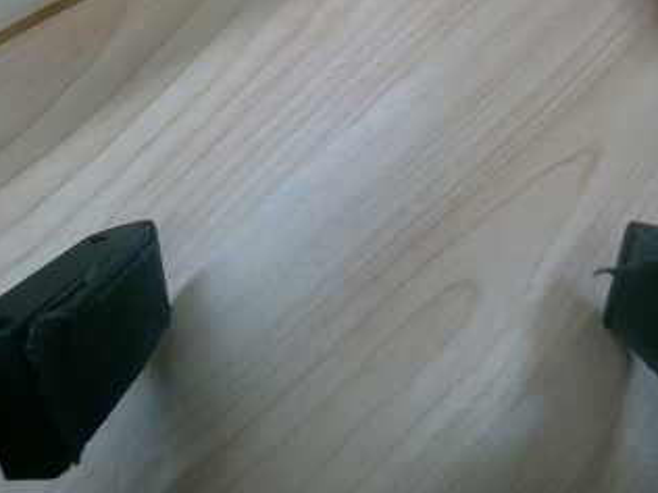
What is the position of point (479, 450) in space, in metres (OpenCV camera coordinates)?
(0.029, 0.039, 0.084)

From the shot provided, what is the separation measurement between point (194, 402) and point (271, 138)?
64 mm

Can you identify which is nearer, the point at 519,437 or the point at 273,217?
the point at 519,437

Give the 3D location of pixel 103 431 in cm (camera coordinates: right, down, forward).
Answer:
(-4.4, 3.6, 8.9)

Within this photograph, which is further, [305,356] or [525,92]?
[525,92]

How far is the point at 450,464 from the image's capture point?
83mm

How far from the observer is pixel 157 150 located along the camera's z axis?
0.114 m

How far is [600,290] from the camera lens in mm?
95

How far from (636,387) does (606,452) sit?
0.57 inches

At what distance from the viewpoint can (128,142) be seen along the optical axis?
4.54 inches

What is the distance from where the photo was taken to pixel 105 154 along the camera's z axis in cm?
11.4

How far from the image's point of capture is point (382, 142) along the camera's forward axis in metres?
0.112

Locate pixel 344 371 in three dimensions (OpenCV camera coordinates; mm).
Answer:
(3, 25, 91)

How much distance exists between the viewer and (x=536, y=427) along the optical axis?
0.279 feet

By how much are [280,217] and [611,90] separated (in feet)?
0.306

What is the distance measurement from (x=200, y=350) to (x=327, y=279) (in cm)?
3.0

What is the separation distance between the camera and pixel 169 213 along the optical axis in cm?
10.7

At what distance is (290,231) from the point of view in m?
0.104

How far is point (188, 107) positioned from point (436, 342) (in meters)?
0.085

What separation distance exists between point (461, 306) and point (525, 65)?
0.072m

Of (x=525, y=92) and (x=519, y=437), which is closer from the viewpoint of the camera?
(x=519, y=437)
